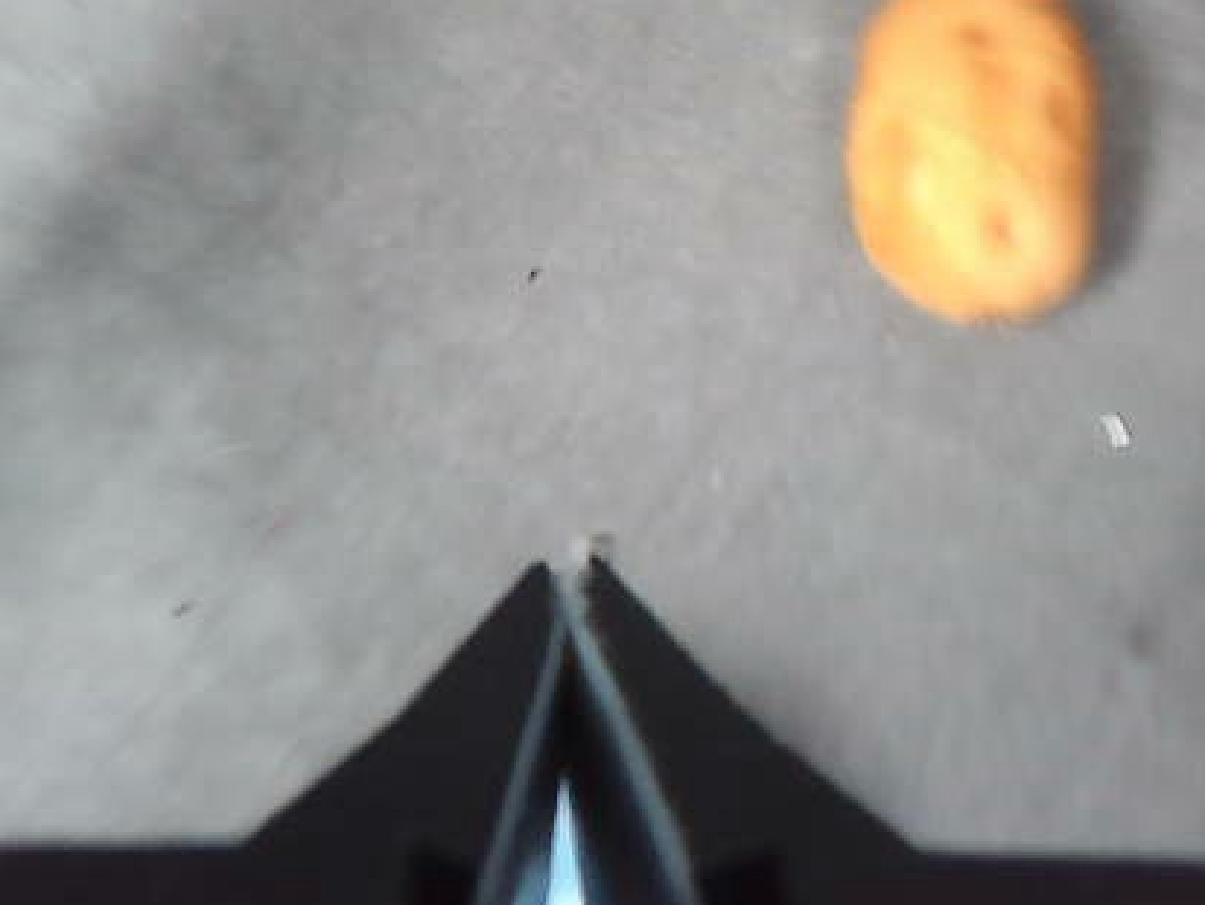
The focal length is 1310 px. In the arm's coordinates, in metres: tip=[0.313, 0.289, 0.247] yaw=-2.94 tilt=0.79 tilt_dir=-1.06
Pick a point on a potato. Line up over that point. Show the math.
Potato: at (973, 135)
Spot straight below the gripper: (826, 749)
Error right in the picture ≈ 0.049 m
Error up in the picture ≈ 0.137 m
Picture right, in the arm's axes = (cos(yaw), sin(yaw)) = (cos(-2.94), sin(-2.94)) = (-0.980, -0.200)
Picture up, in the arm's axes = (-sin(yaw), cos(yaw)) = (0.200, -0.980)
Move = error right · picture right + error up · picture up = 0.049 · (-0.980, -0.200) + 0.137 · (0.200, -0.980) = (-0.021, -0.144) m
Target = tip + move = (0.313, 0.289) + (-0.021, -0.144) = (0.292, 0.145) m
Distance to move = √((-0.021)² + (-0.144)²) = 0.146 m
Lined up before the move (within 0.02 m)? 0.146 ≥ 0.02, so no
